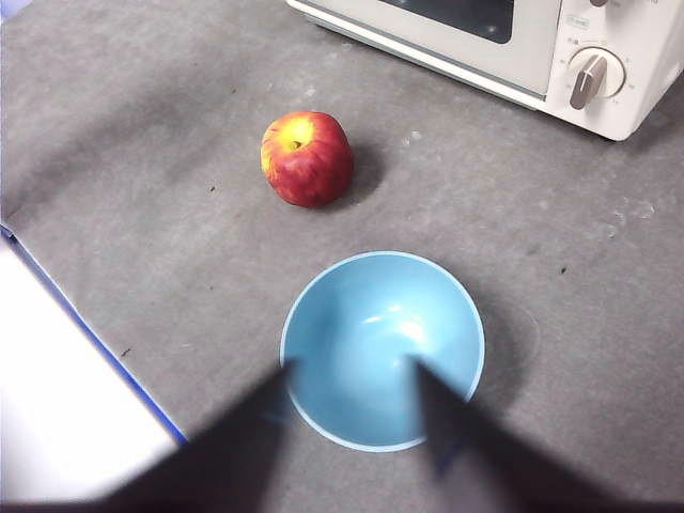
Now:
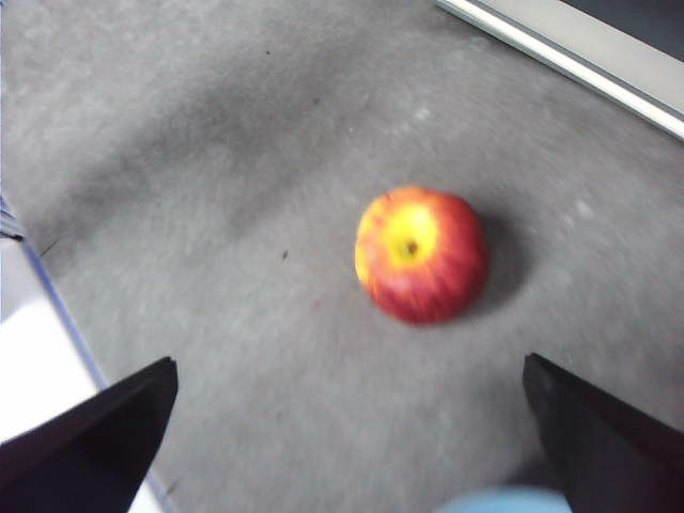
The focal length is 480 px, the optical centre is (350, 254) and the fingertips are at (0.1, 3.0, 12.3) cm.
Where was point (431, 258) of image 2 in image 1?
[309, 143]
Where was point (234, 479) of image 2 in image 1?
[177, 334]
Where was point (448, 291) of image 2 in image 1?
[321, 162]
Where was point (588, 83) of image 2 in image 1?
[416, 61]
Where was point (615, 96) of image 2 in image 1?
[431, 65]
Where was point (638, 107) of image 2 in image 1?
[445, 69]
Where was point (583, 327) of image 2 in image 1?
[417, 198]
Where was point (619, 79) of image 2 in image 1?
[431, 52]
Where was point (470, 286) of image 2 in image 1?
[337, 163]
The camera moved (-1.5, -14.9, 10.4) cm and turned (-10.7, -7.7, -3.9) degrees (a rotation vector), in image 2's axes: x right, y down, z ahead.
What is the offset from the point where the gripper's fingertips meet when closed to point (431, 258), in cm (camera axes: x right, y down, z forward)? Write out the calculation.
In image 1: (309, 143)
Lens distortion: small
Corrected for the turn = (309, 143) rotated by (10.7, 7.7, 3.9) degrees = (385, 43)
Disparity in y = 43 − 258 = -215 px
Pixels from centre = 43 − 254 = -211 px
Depth = (focal length × move down − pixels from centre × move ahead) / disparity = (480 × (-14.9) − (-211) × 10.4) / (-215) = (-7152 − (-2194.4)) / (-215) = -4957.6 / (-215) = 23.1 cm
Right of the camera = (x − centre x) × depth / focal length = (431 − 350) × 23.1 / 480 = 3.9 cm
Down from the camera = (y − centre y) × depth / focal length = (258 − 254) × 23.1 / 480 = 0.2 cm
From the fingertips = (right, down, depth) − fingertips = (3.9, 0.2, 23.1) − (0.1, 3.0, 12.3) = (3.8, -2.8, 10.8) cm
Would closing now pinch that exact spot? no
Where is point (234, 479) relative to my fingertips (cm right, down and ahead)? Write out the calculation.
In image 1: (177, 334)
Lens distortion: small
Corrected for the turn = (177, 334) rotated by (10.7, 7.7, 3.9) degrees = (247, 233)
Disparity in y = 233 − 479 = -246 px
Pixels from centre = 233 − 254 = -21 px
Depth = (focal length × move down − pixels from centre × move ahead) / disparity = (480 × (-14.9) − (-21) × 10.4) / (-246) = (-7152 − (-218.4)) / (-246) = -6933.6 / (-246) = 28.2 cm
Right of the camera = (x − centre x) × depth / focal length = (234 − 350) × 28.2 / 480 = -6.8 cm
Down from the camera = (y − centre y) × depth / focal length = (479 − 254) × 28.2 / 480 = 13.2 cm
From the fingertips = (right, down, depth) − fingertips = (-6.8, 13.2, 28.2) − (0.1, 3.0, 12.3) = (-6.9, 10.2, 15.9) cm
Would closing now pinch that exact spot? no
